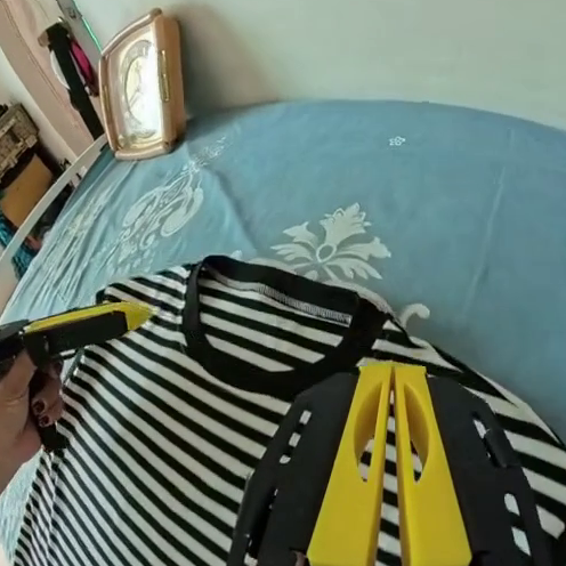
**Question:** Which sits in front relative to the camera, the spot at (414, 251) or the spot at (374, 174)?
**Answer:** The spot at (414, 251).

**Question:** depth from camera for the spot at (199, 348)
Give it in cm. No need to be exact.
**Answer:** 31 centimetres.

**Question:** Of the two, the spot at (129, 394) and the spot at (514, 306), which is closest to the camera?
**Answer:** The spot at (514, 306).

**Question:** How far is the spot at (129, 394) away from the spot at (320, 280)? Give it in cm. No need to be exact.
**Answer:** 23 centimetres.

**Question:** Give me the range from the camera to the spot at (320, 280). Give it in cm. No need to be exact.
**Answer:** 29 centimetres.

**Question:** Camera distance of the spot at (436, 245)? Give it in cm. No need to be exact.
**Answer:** 26 centimetres.

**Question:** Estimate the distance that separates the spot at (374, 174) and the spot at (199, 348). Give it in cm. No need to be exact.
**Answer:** 26 centimetres.

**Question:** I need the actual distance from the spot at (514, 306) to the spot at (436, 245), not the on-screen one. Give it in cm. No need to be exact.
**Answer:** 9 centimetres.

